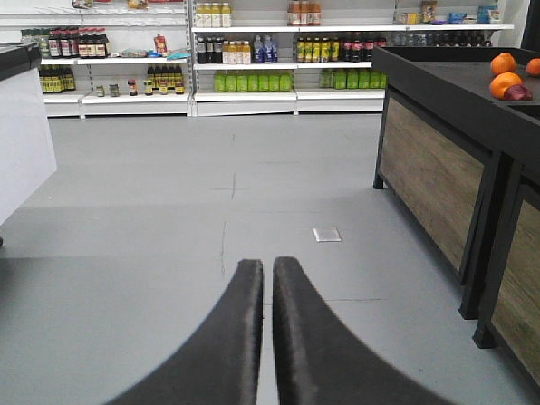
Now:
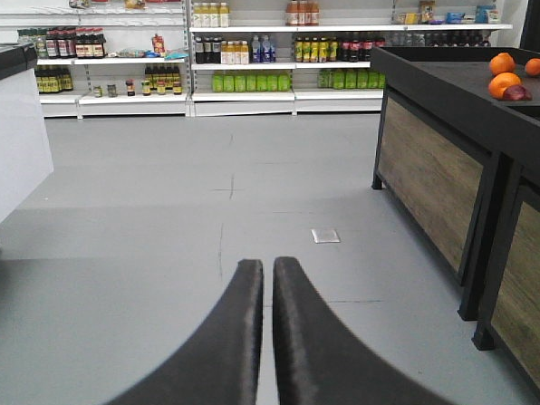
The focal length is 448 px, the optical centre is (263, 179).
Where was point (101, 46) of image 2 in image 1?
[103, 46]
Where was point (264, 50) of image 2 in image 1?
[265, 50]
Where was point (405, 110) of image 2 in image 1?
[407, 110]
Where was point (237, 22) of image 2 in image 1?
[239, 22]
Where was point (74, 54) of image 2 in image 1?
[77, 54]
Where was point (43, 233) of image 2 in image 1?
[45, 231]
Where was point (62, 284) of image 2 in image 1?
[65, 282]
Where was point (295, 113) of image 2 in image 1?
[297, 113]
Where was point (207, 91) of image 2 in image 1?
[208, 90]
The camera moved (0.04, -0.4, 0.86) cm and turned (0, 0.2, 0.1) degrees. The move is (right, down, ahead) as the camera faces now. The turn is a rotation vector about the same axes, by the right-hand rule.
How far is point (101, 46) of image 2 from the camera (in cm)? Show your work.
Same point in image 1: (103, 46)
Lens distortion: small
Corrected for the turn = (103, 46) rotated by (0, -0.2, -0.1) degrees = (101, 46)
Shift in x = 101 - 101 = 0 px, too small to triangulate
Estimated depth ~ 379.5 cm
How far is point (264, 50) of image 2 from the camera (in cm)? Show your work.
Same point in image 1: (265, 50)
Lens distortion: small
Corrected for the turn = (265, 50) rotated by (0, -0.2, -0.1) degrees = (263, 50)
Shift in x = 263 - 264 = -1 px, too small to triangulate
Estimated depth ~ 388.5 cm
